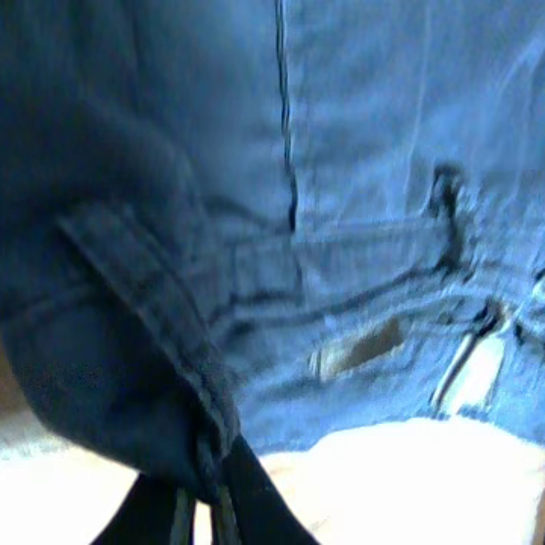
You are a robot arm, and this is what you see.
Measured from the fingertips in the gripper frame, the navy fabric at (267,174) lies 0.7 inches to the right, 1.6 inches up and 2.0 inches forward.
